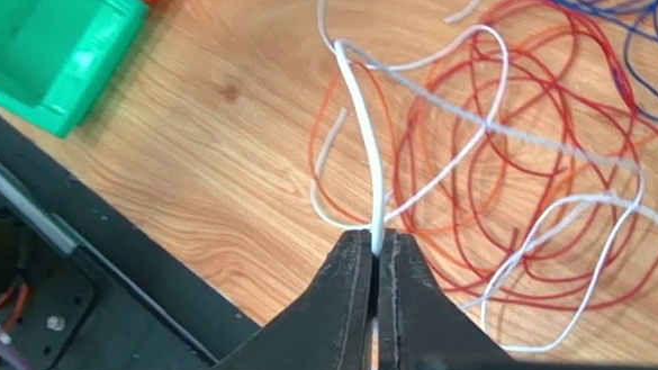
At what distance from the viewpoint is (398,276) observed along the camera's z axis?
11.3 centimetres

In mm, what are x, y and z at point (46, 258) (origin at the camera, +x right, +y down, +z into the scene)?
(-205, 53, 545)

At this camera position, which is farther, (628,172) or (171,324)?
(171,324)

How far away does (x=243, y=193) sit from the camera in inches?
19.15

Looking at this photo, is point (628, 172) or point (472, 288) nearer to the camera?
point (628, 172)

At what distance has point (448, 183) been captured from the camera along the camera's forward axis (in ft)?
1.357

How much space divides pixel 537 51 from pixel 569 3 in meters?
0.032

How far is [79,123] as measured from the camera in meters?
0.591

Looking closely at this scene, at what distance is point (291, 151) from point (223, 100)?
0.078m

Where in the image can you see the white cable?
[368,134]

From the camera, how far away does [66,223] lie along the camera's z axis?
1.877ft

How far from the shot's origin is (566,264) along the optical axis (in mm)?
367

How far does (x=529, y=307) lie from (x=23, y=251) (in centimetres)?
37.4

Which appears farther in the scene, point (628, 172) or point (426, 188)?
point (426, 188)

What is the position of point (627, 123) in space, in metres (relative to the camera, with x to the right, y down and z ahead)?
(0.158, -0.033, 0.372)

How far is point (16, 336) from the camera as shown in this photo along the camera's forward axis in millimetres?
537

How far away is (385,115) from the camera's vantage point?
0.448 meters

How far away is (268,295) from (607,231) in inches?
8.10

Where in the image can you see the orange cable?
(548, 81)
